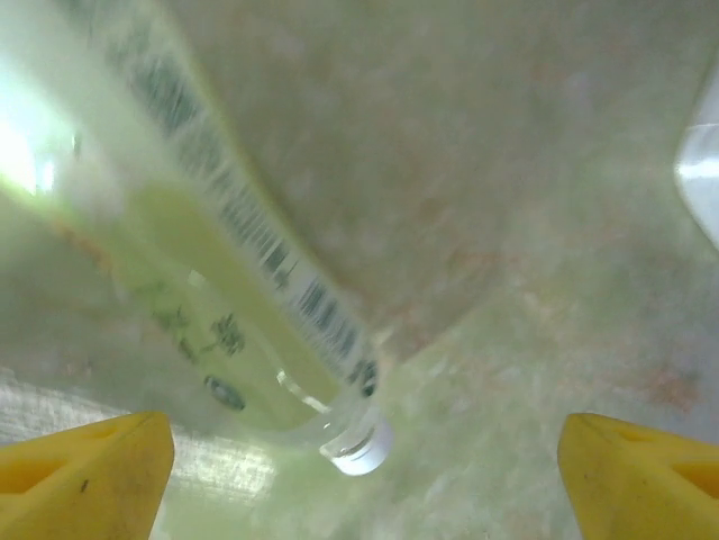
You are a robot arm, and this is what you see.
how far away is the point at (615, 57) from the camera in this shot

The point at (615, 57) sits about 32.2 centimeters away.

Looking at this photo, what's the depth of the point at (381, 82)?

I'd estimate 21.9 centimeters.

Quick one: depth of the point at (495, 403)?

Roughly 31.2 centimeters.

